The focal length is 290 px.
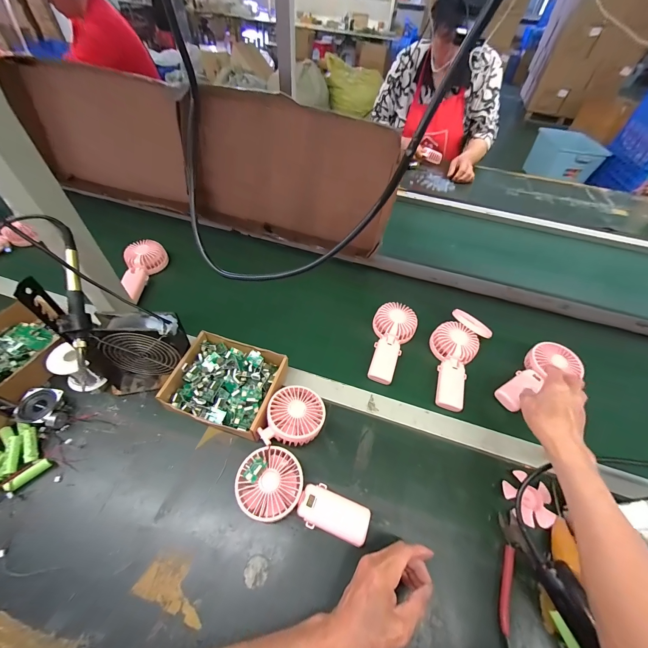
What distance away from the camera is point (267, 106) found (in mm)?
610

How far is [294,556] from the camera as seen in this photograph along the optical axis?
375mm

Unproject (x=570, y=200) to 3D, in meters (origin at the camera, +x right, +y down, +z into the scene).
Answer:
(0.832, -0.415, 0.965)

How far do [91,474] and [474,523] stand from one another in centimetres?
55.3

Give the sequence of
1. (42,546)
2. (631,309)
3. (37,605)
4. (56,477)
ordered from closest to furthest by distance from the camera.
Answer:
(37,605) → (42,546) → (56,477) → (631,309)

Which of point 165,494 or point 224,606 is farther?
point 165,494

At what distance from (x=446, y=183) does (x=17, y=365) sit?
47.38 inches

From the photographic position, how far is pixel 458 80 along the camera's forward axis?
1.047 m

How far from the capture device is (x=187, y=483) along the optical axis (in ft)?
1.352

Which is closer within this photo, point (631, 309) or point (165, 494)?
point (165, 494)

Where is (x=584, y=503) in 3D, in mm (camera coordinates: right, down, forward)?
(281, 194, 309)

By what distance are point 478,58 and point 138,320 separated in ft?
4.521

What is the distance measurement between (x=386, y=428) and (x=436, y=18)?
121.8 centimetres

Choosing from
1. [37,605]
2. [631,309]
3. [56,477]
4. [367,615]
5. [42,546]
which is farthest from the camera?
[631,309]

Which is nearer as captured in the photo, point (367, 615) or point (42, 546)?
point (367, 615)

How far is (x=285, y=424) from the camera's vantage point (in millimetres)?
423

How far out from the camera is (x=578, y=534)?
0.996ft

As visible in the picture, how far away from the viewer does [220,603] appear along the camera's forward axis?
340 mm

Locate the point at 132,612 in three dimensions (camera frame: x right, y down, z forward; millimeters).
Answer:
(-220, 331, 329)

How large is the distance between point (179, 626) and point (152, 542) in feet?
0.308

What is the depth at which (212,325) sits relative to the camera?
0.863 meters

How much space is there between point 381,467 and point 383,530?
0.262 feet

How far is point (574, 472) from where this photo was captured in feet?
1.079
